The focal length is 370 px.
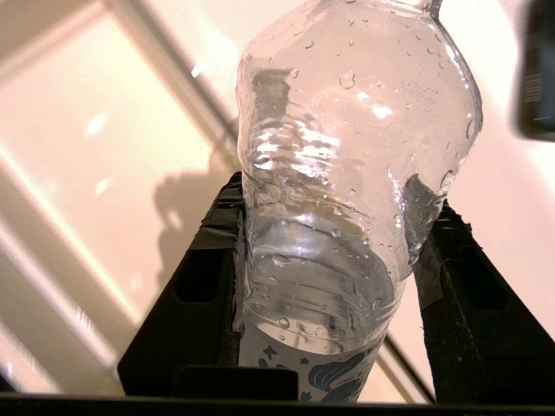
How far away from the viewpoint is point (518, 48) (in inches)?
10.79

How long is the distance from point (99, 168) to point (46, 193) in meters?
0.054

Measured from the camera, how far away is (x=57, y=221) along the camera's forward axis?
0.360 meters

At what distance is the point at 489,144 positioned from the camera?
0.935 feet

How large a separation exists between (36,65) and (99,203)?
0.136m

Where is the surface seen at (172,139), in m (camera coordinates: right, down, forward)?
(-0.099, -0.065, 0.360)

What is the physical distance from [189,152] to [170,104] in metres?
0.048

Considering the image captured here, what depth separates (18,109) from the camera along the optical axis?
1.152 ft

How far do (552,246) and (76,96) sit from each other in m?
0.437

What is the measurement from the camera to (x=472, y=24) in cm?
27.2

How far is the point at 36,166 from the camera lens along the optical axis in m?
0.356

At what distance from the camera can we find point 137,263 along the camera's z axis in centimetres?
36.8

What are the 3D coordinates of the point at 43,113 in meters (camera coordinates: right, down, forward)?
(-0.215, -0.087, 0.353)

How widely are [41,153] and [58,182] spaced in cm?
3.0

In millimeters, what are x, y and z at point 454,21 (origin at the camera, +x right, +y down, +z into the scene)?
(132, -139, 271)

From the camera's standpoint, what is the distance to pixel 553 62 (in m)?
0.262

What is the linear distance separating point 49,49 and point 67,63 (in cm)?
1.8

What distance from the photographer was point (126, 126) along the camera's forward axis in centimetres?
35.8
